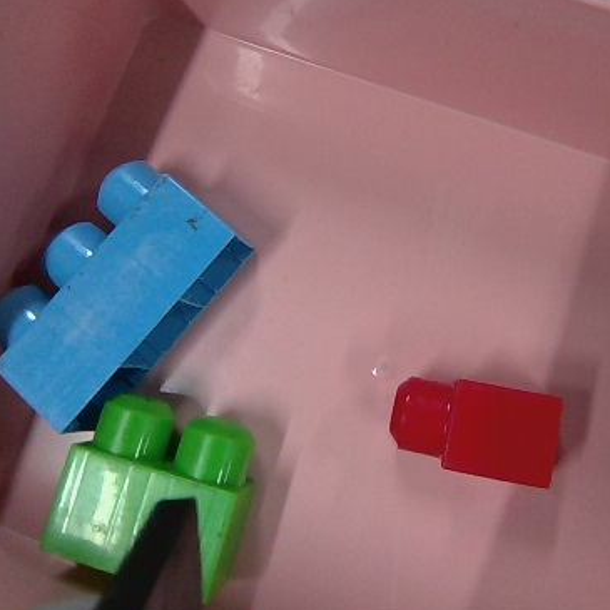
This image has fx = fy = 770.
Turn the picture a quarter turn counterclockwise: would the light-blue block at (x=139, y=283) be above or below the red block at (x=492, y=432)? below
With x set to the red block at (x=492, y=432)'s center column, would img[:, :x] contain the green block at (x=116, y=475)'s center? yes
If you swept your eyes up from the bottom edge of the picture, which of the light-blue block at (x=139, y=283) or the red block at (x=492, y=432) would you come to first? the red block
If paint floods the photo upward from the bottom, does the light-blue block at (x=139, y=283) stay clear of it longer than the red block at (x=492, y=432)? yes
